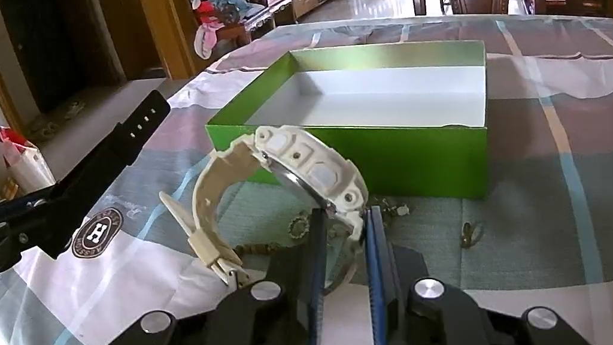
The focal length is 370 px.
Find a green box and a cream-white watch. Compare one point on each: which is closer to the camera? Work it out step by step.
Green box: pixel (401, 110), depth ~ 45.8 cm
Cream-white watch: pixel (311, 169), depth ~ 12.1 cm
Compare the depths: 12.1 < 45.8
Answer: cream-white watch
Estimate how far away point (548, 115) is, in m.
0.39
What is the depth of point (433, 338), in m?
0.07
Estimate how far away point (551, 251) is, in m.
0.24
